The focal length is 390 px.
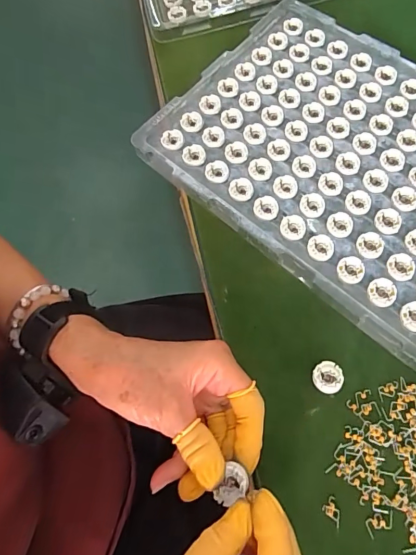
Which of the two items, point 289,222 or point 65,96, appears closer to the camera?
point 289,222

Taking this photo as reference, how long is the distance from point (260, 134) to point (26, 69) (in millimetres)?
1562

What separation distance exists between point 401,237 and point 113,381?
0.803ft

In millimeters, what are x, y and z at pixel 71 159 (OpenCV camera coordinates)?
(-494, -466, 1549)

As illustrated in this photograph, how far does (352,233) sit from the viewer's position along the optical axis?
32.1cm

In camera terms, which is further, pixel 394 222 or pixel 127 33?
pixel 127 33

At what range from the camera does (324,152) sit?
348mm

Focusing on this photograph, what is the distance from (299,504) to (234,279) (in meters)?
0.170

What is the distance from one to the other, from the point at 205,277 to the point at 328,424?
0.155 metres

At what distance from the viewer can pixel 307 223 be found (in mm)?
333

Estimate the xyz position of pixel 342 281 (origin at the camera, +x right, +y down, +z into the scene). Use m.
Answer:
(0.115, 0.002, 0.313)

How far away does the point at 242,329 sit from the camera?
33.5cm

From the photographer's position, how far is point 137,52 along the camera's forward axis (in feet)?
4.836

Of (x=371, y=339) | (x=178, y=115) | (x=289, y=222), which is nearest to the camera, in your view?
(x=371, y=339)

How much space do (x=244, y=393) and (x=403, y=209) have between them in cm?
20.3

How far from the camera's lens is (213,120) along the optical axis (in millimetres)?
388

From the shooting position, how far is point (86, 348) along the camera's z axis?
0.288 m

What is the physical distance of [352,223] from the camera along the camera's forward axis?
322 millimetres

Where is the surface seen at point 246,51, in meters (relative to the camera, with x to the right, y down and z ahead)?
(0.044, -0.252, 0.398)

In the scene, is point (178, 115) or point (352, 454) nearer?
point (352, 454)

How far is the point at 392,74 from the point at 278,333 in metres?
0.286

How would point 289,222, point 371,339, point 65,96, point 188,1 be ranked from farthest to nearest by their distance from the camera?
point 65,96, point 188,1, point 289,222, point 371,339

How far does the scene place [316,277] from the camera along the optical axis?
1.028 ft
